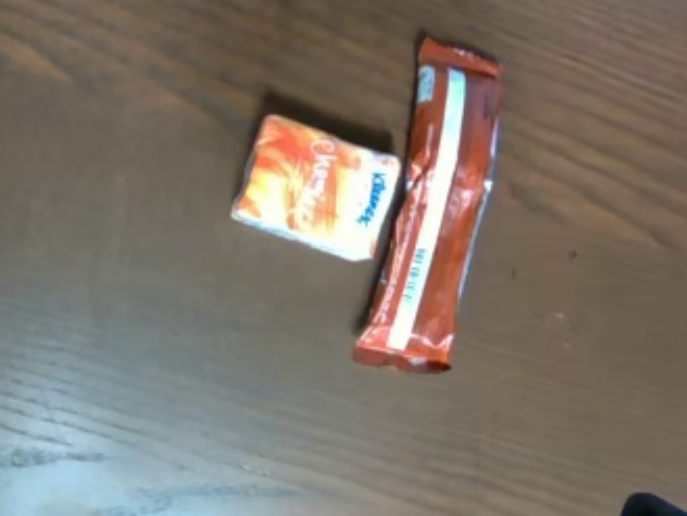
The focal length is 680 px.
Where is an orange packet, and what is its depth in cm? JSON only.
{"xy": [406, 341], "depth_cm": 34.9}
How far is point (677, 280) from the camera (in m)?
0.40
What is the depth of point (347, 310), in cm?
37.0
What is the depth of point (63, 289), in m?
0.35
